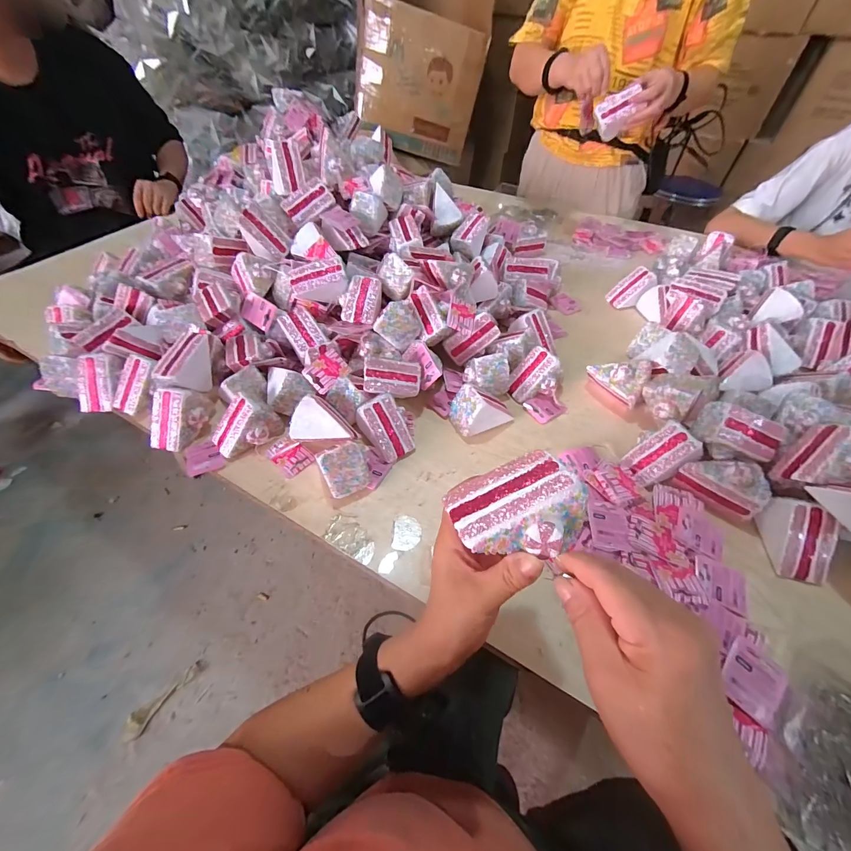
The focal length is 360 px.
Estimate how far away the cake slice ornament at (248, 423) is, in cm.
51.3
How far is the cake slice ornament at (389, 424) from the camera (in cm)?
50.9
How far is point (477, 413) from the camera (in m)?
0.509
